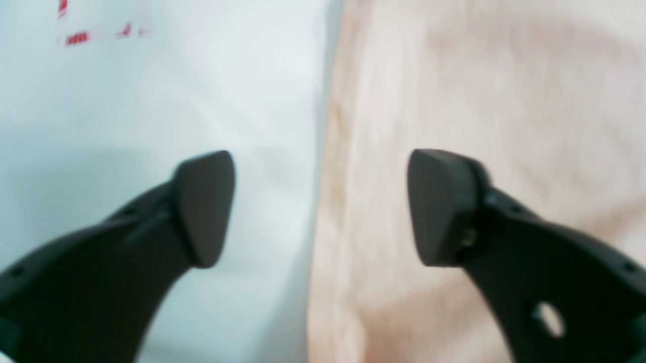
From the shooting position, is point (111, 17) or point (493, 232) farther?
point (111, 17)

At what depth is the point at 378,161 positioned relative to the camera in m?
0.192

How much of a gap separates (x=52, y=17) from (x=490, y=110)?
0.328 meters

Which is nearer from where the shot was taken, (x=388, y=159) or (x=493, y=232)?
(x=493, y=232)

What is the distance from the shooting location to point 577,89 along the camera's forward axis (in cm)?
18.8

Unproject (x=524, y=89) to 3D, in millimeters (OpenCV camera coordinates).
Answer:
(140, -68, 195)

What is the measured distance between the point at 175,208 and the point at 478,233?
0.082 m

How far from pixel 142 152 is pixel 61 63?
90mm

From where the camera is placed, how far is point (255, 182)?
194mm

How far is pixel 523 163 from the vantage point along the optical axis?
19.2cm

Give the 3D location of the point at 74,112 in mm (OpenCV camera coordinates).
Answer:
(-183, -52, 195)

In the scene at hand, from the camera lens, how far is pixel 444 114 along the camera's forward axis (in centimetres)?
19.6

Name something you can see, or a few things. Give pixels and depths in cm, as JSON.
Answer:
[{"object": "cloth", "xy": [479, 101], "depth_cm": 19.6}]

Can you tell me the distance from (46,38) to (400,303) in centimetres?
32.1

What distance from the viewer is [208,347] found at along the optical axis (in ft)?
0.635

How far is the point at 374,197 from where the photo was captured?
7.52 inches

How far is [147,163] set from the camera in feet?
0.638
